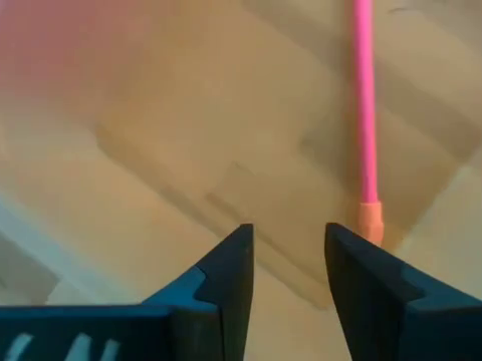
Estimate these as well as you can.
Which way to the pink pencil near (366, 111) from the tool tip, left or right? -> right
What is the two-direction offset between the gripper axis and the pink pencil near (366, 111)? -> 3.9 centimetres right / 3.2 centimetres up
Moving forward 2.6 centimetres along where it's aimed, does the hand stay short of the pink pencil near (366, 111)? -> yes
